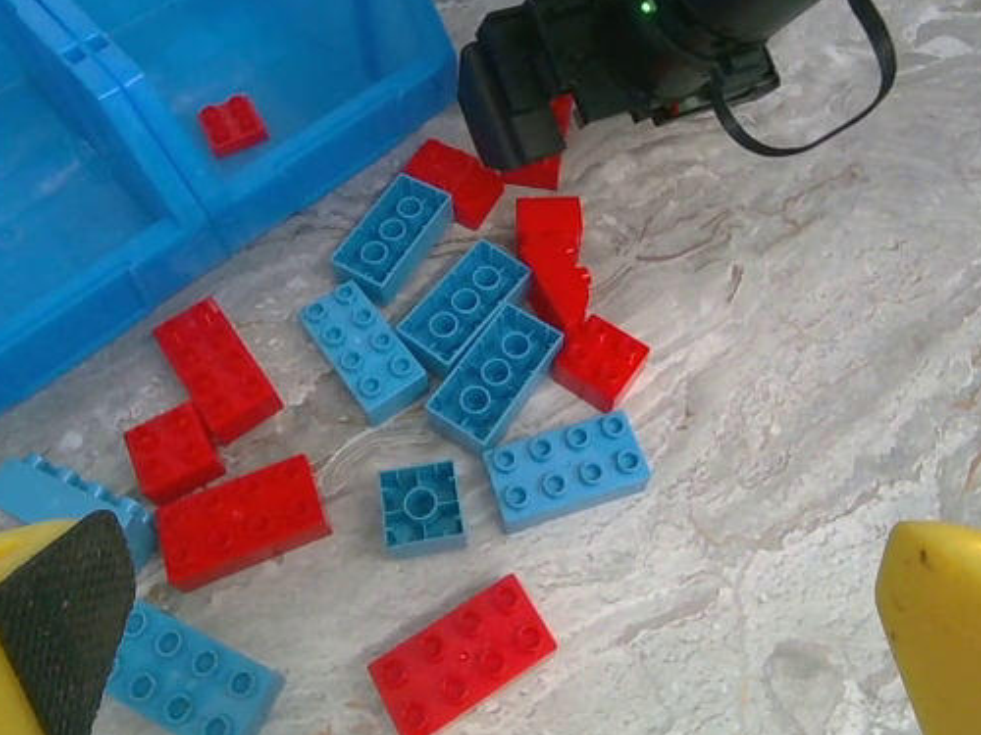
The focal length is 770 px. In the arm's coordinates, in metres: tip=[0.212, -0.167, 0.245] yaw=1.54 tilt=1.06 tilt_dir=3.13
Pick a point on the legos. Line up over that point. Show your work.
Legos: at (465, 304)
Where the gripper would land: (520, 732)
Error right in the picture ≈ -0.021 m
Error up in the picture ≈ 0.176 m
Picture right, in the arm's axes = (cos(yaw), sin(yaw)) = (cos(1.54), sin(1.54)) = (0.031, 1.000)
Picture up, in the arm's axes = (-sin(yaw), cos(yaw)) = (-1.000, 0.031)
Move = error right · picture right + error up · picture up = -0.021 · (0.031, 1.000) + 0.176 · (-1.000, 0.031) = (-0.177, -0.016) m
New position = tip + move = (0.212, -0.167) + (-0.177, -0.016) = (0.035, -0.183) m
Length of the move = √((-0.177)² + (-0.016)²) = 0.178 m
Already lined up (within 0.02 m)? 0.178 ≥ 0.02, so no
